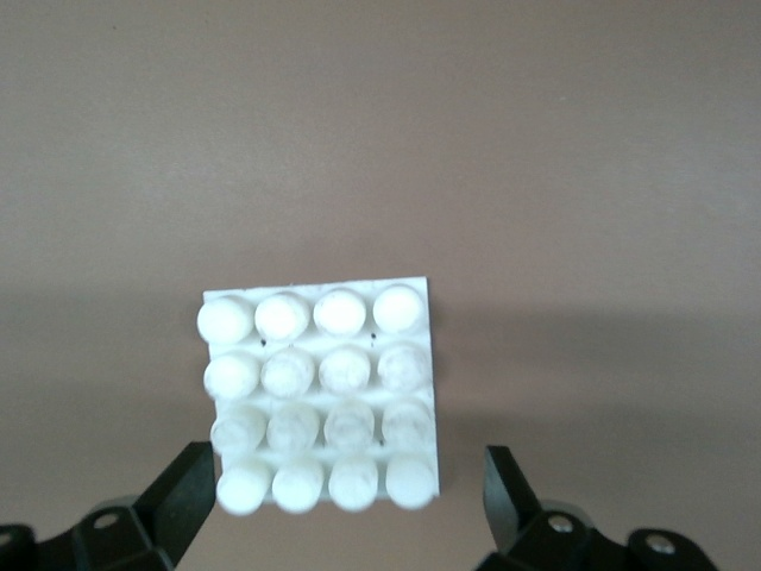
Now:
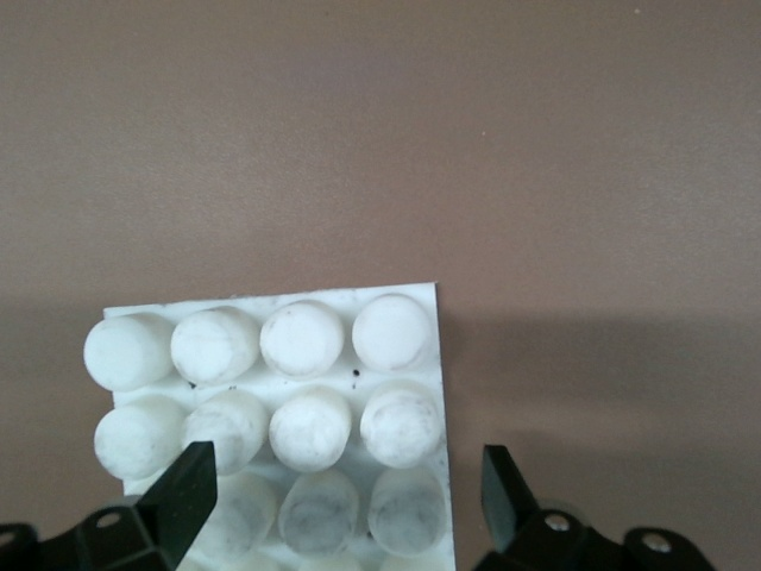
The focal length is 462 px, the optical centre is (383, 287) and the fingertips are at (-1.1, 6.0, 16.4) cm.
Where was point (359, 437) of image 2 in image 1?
[377, 375]
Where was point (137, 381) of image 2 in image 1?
[230, 340]
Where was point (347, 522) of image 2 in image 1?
[369, 430]
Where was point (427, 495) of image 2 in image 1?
[419, 412]
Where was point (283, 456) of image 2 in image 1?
[328, 387]
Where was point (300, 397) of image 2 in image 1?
[339, 350]
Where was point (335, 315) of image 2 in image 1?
[361, 298]
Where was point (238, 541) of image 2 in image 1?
[299, 441]
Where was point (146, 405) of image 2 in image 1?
[237, 355]
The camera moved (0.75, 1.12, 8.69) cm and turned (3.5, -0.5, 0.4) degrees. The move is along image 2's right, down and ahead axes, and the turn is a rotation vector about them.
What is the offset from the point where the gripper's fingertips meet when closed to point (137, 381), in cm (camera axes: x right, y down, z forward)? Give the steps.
Match in image 1: (230, 340)
Lens distortion: small
Corrected for the turn = (230, 340) rotated by (-3.5, 0.5, -0.4) degrees = (234, 370)
Disparity in x = 234 - 137 = 97 px
Pixels from centre = 234 - 383 = -149 px
Depth = (focal length * move right - pixels from centre * move ahead) / disparity = (462 * 0.75 - (-149) * 8.69) / 97 = (346.5 - (-1294.81)) / 97 = 1641.31 / 97 = 16.9 cm
Right of the camera = (x - centre x) * depth / focal length = (137 - 383) * 16.9 / 462 = -9.0 cm
Down from the camera = (y - centre y) * depth / focal length = (381 - 287) * 16.9 / 462 = 3.4 cm
From the fingertips = (right, down, depth) - fingertips = (-9.0, 3.4, 16.9) - (-1.1, 6.0, 16.4) = (-7.9, -2.6, 0.5) cm
Between the fingers? no
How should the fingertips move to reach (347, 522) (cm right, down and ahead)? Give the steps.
Match in image 1: (369, 430)
Lens distortion: small
Corrected for the turn = (369, 430) rotated by (-3.5, 0.5, -0.4) degrees = (374, 462)
Disparity in y = 462 - 522 = -60 px
Pixels from centre = 462 - 287 = 175 px
Depth = (focal length * move down - pixels from centre * move ahead) / disparity = (462 * 1.12 - 175 * 8.69) / (-60) = (517.44 - 1520.75) / (-60) = -1003.31 / (-60) = 16.7 cm
Right of the camera = (x - centre x) * depth / focal length = (347 - 383) * 16.7 / 462 = -1.3 cm
Down from the camera = (y - centre y) * depth / focal length = (522 - 287) * 16.7 / 462 = 8.5 cm
From the fingertips = (right, down, depth) - fingertips = (-1.3, 8.5, 16.7) - (-1.1, 6.0, 16.4) = (-0.2, 2.5, 0.3) cm
Between the fingers? no
